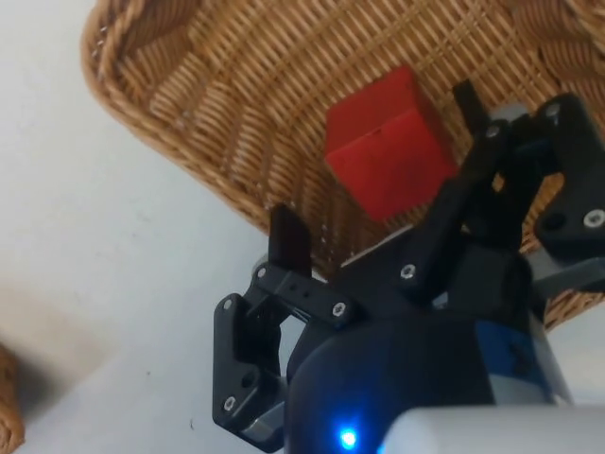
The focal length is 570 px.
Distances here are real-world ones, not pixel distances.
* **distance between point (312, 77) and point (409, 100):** 6.2 centimetres.
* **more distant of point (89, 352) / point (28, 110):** Point (89, 352).
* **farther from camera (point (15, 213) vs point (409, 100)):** Point (15, 213).
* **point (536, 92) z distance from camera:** 30.8 centimetres.
